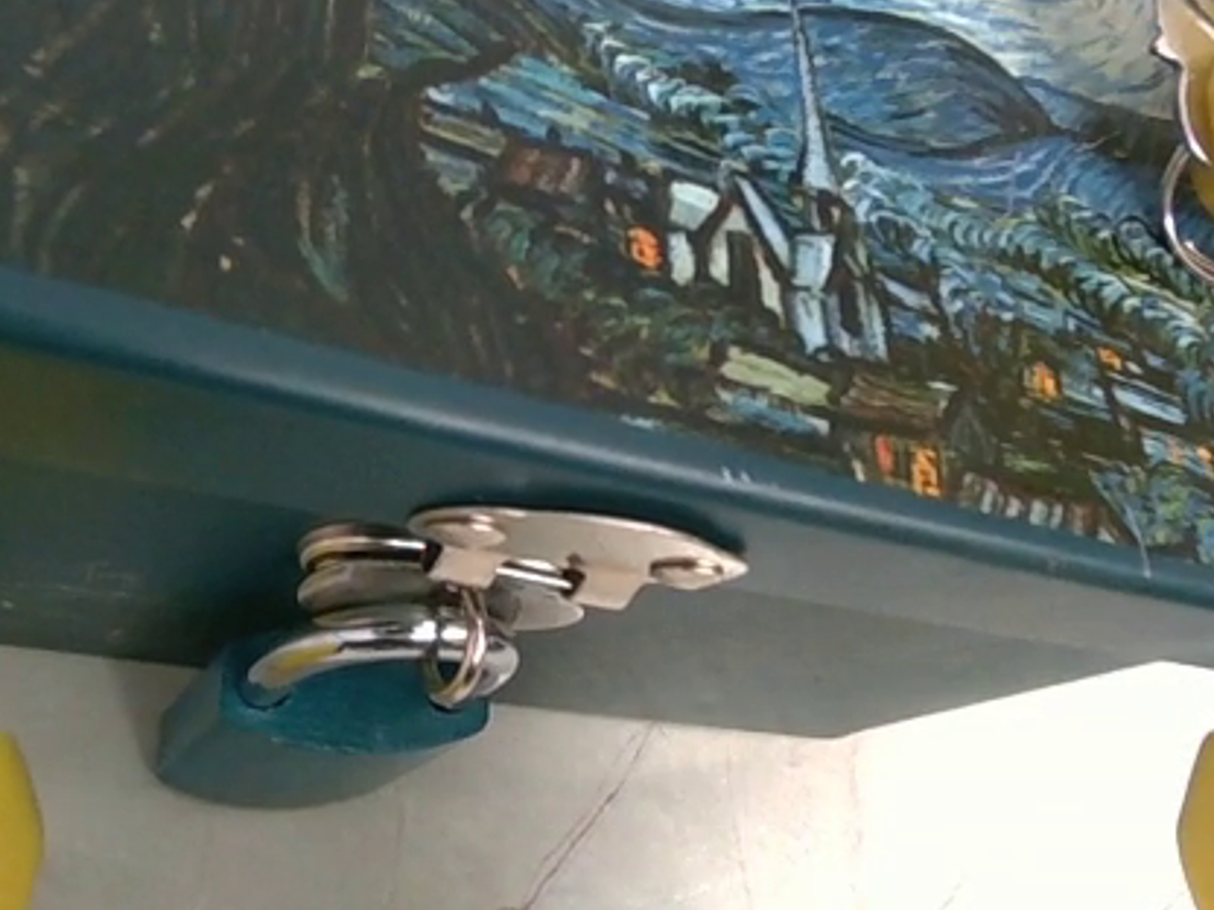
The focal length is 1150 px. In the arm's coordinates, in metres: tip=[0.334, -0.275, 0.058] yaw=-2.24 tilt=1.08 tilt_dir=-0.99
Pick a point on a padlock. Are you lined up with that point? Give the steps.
Padlock: pixel (310, 724)
Where the gripper would land if lowered straight down: (418, 855)
Gap right in the image ≈ -0.021 m
Gap up in the image ≈ 0.006 m
Image right, in the arm's axes = (cos(yaw), sin(yaw)) = (cos(-2.24), sin(-2.24)) = (-0.620, -0.784)
Image up, in the arm's axes = (-sin(yaw), cos(yaw)) = (0.784, -0.620)
Move = gap right · image right + gap up · image up = -0.021 · (-0.620, -0.784) + 0.006 · (0.784, -0.620) = (0.018, 0.013) m
Target = tip + move = (0.334, -0.275) + (0.018, 0.013) = (0.352, -0.262) m
Distance to move = √(0.018² + 0.013²) = 0.022 m
Lined up (within 0.02 m)? 0.022 ≥ 0.02, so no
